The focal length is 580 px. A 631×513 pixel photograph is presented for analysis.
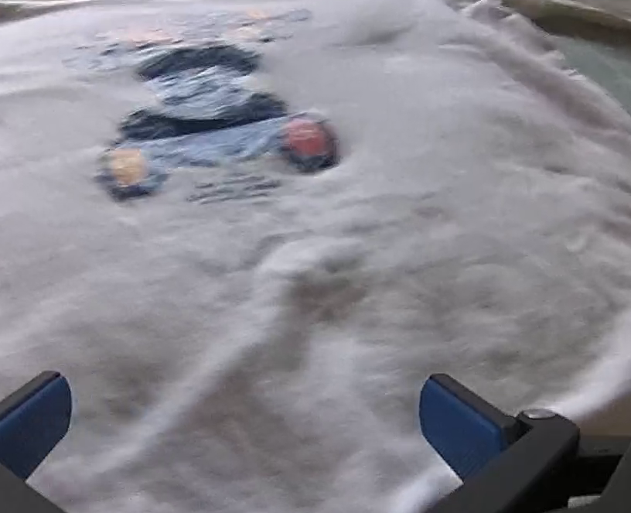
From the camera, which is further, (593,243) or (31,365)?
(593,243)

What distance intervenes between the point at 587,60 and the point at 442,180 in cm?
18.2

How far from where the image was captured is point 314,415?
164mm

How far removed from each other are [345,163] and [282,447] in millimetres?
128

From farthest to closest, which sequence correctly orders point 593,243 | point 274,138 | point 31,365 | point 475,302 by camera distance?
point 274,138 > point 593,243 > point 475,302 > point 31,365

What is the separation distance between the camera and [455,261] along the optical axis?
0.20 metres

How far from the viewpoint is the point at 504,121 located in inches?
10.52

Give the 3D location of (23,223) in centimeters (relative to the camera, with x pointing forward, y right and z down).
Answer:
(20.9, -11.5, -1.3)

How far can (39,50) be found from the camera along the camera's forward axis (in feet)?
1.04

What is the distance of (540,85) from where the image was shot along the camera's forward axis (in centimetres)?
28.8

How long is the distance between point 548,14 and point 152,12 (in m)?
0.28

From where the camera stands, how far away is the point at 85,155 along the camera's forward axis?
240 millimetres

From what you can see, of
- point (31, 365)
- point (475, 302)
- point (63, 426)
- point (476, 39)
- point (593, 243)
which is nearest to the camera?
point (63, 426)

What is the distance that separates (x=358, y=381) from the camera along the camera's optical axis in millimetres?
172

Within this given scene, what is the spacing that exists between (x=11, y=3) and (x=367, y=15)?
0.28m

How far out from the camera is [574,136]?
0.26 metres

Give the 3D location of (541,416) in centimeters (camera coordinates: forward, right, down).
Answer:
(10.2, 4.4, 3.0)

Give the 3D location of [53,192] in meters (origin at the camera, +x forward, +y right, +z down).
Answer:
(0.222, -0.108, -0.027)

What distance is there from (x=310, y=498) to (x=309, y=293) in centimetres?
7.0

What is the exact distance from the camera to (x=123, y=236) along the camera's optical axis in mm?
206

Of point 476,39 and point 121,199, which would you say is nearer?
point 121,199

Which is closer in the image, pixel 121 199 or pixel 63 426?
pixel 63 426

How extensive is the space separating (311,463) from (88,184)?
5.80 inches
